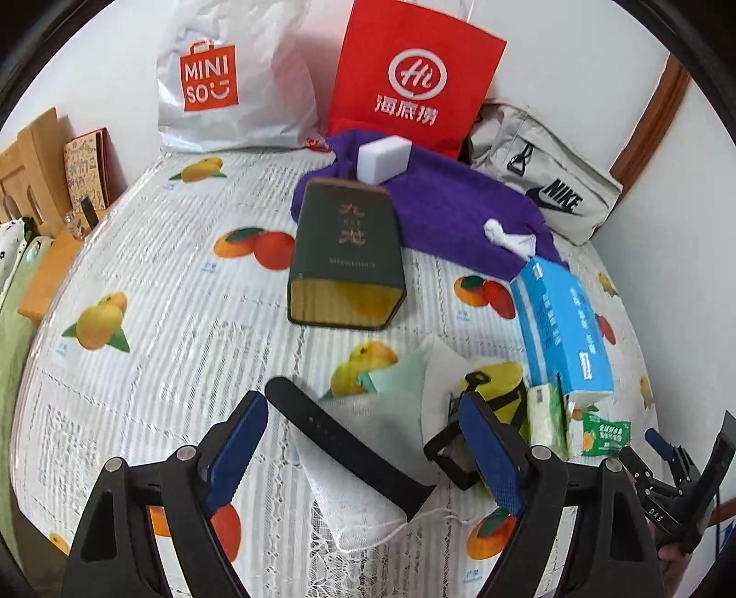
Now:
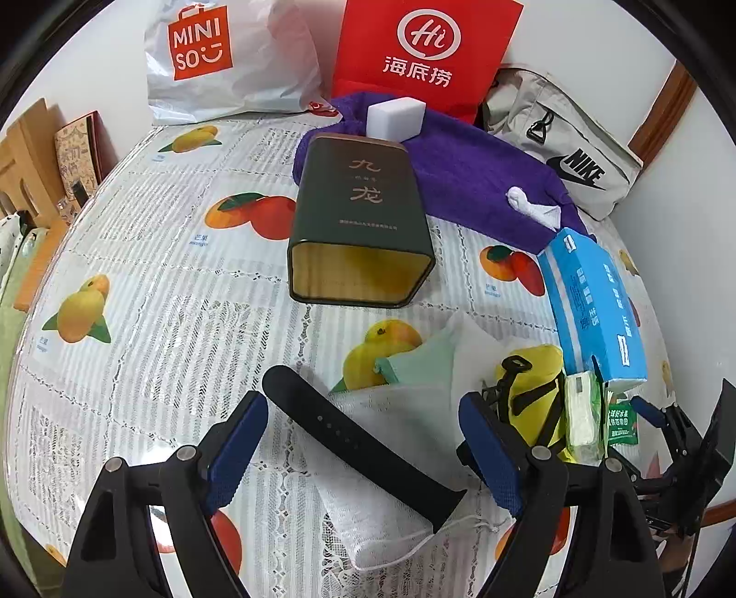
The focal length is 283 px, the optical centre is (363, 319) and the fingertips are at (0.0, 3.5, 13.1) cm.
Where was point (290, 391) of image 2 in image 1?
[286, 397]
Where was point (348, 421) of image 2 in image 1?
[335, 423]
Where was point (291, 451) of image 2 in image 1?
[286, 447]
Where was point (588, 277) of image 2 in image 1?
[553, 301]
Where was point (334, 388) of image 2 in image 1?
[323, 396]
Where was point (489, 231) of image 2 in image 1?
[464, 262]
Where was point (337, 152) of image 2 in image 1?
[328, 197]
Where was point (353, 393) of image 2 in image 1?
[339, 400]
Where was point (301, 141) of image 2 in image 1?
[298, 182]
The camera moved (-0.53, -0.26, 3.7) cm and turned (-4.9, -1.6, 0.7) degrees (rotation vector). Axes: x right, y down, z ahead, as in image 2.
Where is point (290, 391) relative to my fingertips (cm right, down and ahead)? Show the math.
Same point in image 1: (286, 397)
Lens distortion: small
With the camera's turn undone = (286, 397) rotated by (4.9, 1.6, -0.7) degrees = (297, 372)
Shift in y = 372 - 391 = -19 px
Pixels from centre = 372 - 319 = 53 px
Depth = (focal length · move down - pixels from centre · move ahead) / shift = (283 · (-0.26) - 53 · 3.7) / (-19) = (-73.58 - 196.1) / (-19) = -269.68 / (-19) = 14.2 cm
Right of the camera ≈ -3.9 cm
Down from the camera ≈ 3.8 cm
Offset = (right, down, depth) - fingertips = (-3.9, 3.8, 14.2) - (0.0, 3.5, 13.1) = (-3.9, 0.3, 1.1) cm
Is that point where the fingertips would close? maybe
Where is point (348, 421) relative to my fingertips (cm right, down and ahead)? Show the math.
Same point in image 1: (335, 423)
Lens distortion: small
With the camera's turn undone = (335, 423) rotated by (4.9, 1.6, -0.7) degrees = (345, 396)
Shift in y = 396 - 421 = -25 px
Pixels from centre = 396 - 319 = 77 px
Depth = (focal length · move down - pixels from centre · move ahead) / shift = (283 · (-0.26) - 77 · 3.7) / (-25) = (-73.58 - 284.9) / (-25) = -358.48 / (-25) = 14.3 cm
Right of the camera ≈ -0.8 cm
Down from the camera ≈ 5.4 cm
Offset = (right, down, depth) - fingertips = (-0.8, 5.4, 14.3) - (0.0, 3.5, 13.1) = (-0.8, 1.9, 1.2) cm
Is that point where the fingertips would close? no
